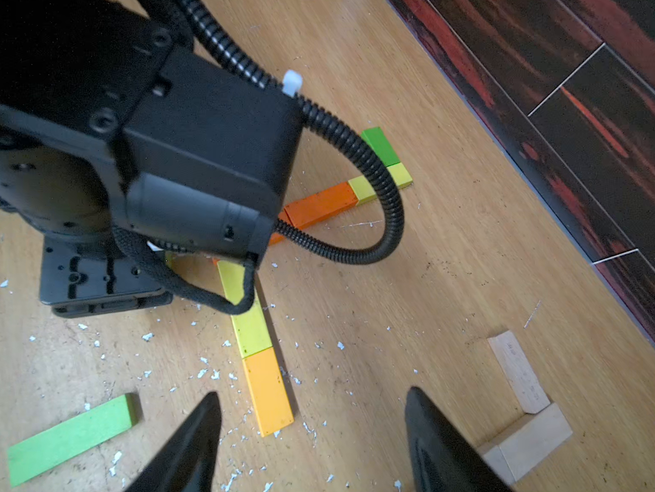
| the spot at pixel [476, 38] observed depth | 19 in |
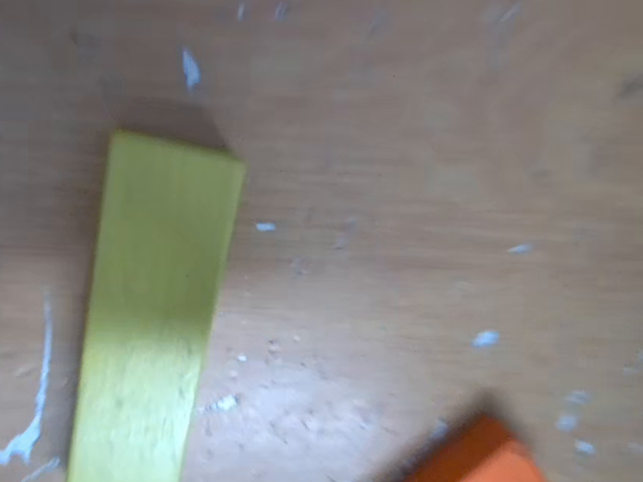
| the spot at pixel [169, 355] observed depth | 5 in |
